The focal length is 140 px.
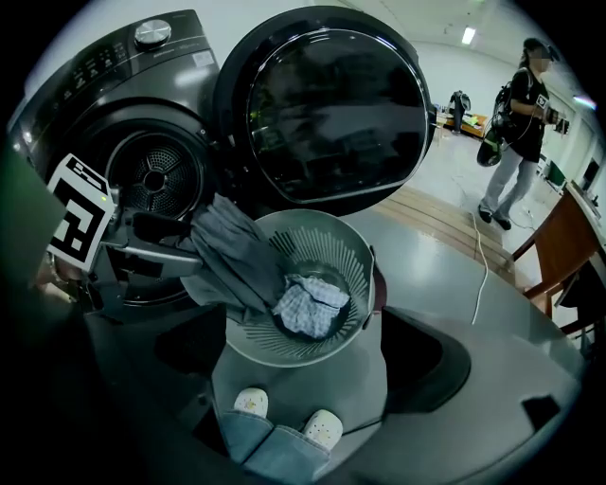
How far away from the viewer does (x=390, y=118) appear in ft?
0.62

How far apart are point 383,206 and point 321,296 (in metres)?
0.73

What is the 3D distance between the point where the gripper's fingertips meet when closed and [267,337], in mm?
313

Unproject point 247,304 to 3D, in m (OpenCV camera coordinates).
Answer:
(-0.125, 0.149, 0.301)

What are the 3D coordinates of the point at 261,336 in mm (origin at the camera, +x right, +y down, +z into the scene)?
(-101, 244, 312)

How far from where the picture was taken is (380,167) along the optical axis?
0.26m

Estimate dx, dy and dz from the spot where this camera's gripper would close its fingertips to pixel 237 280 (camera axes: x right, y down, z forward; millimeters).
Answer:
(-141, 41, 198)

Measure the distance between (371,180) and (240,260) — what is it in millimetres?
345

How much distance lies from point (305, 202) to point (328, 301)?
304 mm

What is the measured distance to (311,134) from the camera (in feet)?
0.71

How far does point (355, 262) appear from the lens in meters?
0.33

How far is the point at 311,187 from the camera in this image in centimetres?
27.4

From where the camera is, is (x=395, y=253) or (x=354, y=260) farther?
(x=395, y=253)

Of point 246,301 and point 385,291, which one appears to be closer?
point 385,291

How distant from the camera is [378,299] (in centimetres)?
24.3

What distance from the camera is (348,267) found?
380 mm

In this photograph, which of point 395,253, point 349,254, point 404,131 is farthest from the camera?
point 395,253

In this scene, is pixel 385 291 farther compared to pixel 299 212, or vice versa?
pixel 299 212

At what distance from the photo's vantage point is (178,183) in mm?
538

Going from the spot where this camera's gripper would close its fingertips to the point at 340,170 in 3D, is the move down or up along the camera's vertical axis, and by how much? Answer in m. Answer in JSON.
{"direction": "up", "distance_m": 0.192}

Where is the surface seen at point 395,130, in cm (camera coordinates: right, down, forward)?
(18.0, -21.1, 20.6)

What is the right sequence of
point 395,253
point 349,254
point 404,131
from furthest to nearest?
point 395,253 > point 349,254 > point 404,131

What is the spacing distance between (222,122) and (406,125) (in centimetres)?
33.8

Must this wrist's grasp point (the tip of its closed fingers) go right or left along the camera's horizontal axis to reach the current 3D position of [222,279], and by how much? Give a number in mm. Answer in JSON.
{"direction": "left", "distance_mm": 172}

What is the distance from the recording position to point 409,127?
19.3 cm

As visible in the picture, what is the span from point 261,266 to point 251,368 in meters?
0.39

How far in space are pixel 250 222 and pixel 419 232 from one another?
0.72m
